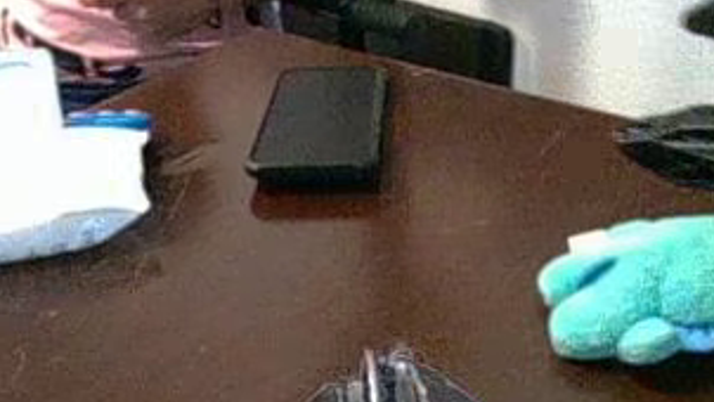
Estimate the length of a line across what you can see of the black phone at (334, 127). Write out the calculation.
Physical size ≈ 7.5 cm
Endpoints: (261, 127), (384, 127)
Apparent size = 384 - 261 = 123 px
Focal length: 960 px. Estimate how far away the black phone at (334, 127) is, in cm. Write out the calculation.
Distance = focal length · physical size / apparent size = 960 · 7.5 / 123 = 58.5 cm
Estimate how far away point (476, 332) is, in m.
0.423
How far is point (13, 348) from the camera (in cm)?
45.4
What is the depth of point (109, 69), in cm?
103.8
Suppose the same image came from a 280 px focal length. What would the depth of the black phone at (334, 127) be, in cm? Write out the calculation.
Distance = focal length · physical size / apparent size = 280 · 7.5 / 123 = 17.1 cm
